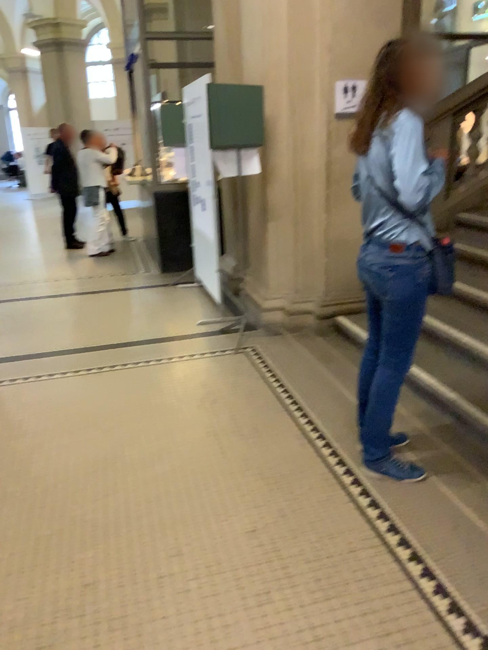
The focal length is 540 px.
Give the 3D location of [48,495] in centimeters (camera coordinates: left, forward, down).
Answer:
(88, 240, 77)

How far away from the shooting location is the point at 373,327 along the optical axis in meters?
2.33

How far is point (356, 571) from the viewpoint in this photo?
1912 millimetres

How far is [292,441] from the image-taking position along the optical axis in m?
2.76

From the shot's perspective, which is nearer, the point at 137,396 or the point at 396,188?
the point at 396,188

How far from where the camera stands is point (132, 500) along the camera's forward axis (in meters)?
2.34

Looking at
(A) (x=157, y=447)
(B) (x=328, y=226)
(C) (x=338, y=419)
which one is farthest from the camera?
(B) (x=328, y=226)

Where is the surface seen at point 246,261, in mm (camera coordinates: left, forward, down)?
(-14, 4727, -544)

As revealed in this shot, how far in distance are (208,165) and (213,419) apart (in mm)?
1953

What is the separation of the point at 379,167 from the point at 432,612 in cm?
157

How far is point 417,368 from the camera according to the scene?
3176 mm

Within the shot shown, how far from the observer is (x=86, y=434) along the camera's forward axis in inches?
114

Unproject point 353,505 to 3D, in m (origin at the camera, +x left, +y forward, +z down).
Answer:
(-0.46, 2.26, 0.77)

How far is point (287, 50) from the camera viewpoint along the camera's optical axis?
379 cm

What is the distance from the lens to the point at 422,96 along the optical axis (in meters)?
2.12

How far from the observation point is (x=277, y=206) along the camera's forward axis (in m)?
4.20

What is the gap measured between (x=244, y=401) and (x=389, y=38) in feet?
8.76

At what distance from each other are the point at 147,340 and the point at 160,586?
2510 mm

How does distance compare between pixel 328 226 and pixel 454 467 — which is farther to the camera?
pixel 328 226

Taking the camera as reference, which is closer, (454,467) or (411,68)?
(411,68)

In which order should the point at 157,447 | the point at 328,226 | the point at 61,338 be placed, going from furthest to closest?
1. the point at 61,338
2. the point at 328,226
3. the point at 157,447

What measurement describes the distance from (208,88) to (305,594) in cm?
310

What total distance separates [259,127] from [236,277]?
1337mm
